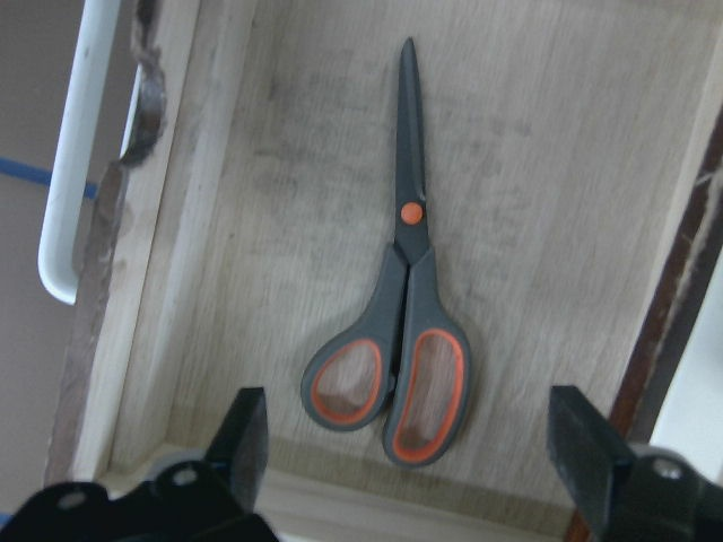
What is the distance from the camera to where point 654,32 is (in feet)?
0.784

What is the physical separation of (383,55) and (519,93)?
0.065 meters

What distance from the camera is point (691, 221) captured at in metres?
0.165

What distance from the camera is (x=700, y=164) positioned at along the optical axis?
0.169 meters

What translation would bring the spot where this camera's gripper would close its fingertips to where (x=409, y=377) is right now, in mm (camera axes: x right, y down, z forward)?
(6, 12, 86)

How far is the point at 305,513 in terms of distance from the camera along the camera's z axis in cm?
24.0

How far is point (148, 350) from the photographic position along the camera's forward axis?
0.219m

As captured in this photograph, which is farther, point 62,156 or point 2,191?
point 2,191

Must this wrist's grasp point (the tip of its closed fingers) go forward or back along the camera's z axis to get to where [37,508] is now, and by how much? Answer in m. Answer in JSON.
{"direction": "back", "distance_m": 0.067}

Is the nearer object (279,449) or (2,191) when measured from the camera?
(279,449)

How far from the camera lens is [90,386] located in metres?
0.191

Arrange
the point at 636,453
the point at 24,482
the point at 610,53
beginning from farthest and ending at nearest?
1. the point at 24,482
2. the point at 610,53
3. the point at 636,453

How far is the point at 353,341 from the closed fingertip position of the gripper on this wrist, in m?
0.088

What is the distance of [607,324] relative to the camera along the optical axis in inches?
9.84

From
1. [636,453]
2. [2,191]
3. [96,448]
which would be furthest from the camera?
[2,191]

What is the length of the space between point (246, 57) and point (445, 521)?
0.240m

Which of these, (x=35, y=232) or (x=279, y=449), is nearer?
(x=279, y=449)

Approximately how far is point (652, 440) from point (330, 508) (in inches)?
5.81

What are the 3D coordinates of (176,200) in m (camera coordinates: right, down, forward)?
(-0.079, -0.028, 0.215)

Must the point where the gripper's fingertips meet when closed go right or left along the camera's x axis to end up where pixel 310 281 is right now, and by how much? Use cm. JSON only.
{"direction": "left", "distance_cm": 4.1}

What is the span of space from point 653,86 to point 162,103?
0.213 metres

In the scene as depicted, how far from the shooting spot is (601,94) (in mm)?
241

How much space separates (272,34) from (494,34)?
101 millimetres

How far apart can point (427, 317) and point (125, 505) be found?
0.525 ft

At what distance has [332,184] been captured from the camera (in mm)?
249

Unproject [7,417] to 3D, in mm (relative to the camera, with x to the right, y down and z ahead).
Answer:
(-244, 99, 353)

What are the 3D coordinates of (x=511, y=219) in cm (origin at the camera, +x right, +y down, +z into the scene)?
(6.5, -2.3, 24.7)
